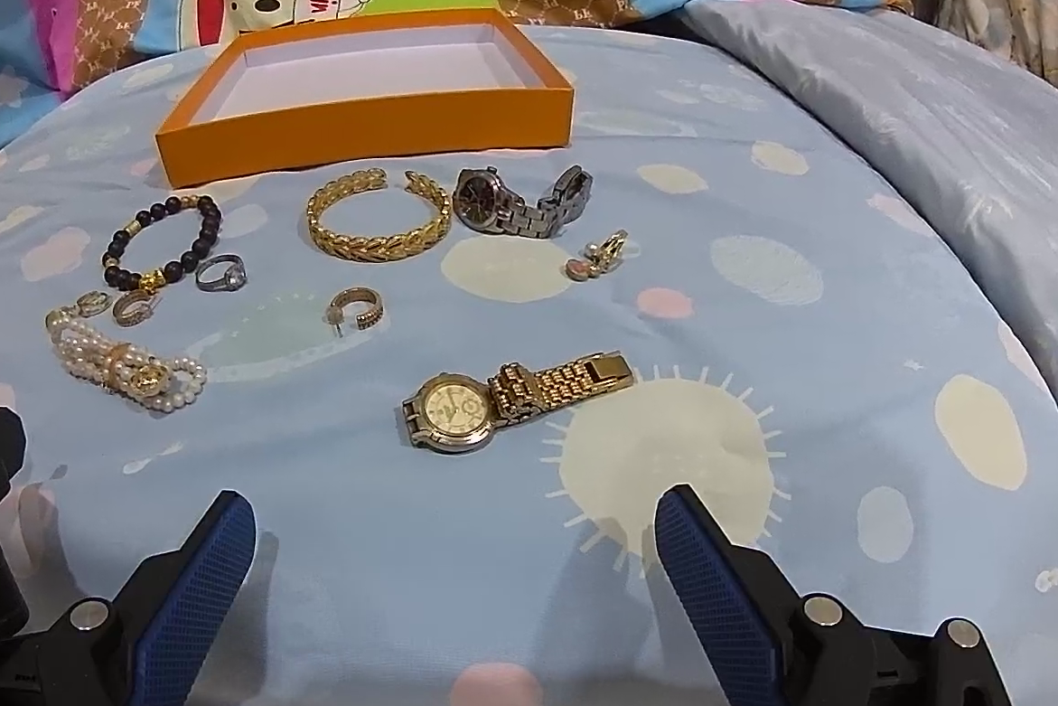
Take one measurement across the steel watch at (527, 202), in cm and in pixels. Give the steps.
True span ~ 5.6 cm
Edge pixels: (452, 204), (587, 201)
Apparent span = sqrt((587 - 452)**2 + (204 - 201)**2) = 135 px
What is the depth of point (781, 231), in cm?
21.7
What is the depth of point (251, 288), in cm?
19.7
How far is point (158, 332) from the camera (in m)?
0.185
